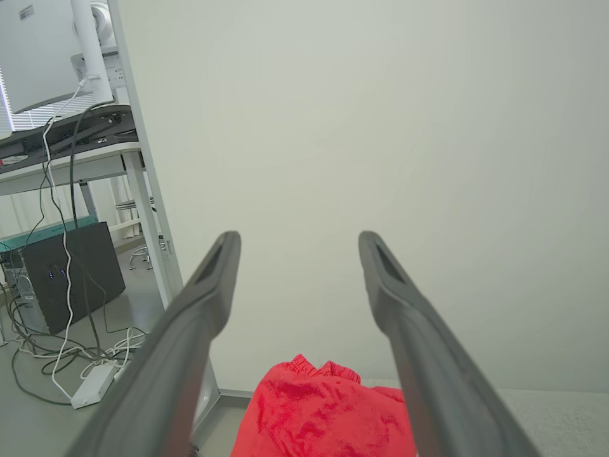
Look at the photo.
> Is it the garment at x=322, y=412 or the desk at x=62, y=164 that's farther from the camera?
the desk
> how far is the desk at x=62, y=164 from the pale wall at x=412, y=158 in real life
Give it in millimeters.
1195 mm
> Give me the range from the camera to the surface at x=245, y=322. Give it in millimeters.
790 mm
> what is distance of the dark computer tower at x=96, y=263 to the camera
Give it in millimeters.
1802 mm
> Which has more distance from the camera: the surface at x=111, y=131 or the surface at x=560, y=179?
the surface at x=111, y=131
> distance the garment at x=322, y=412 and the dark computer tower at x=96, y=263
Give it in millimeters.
1964 mm
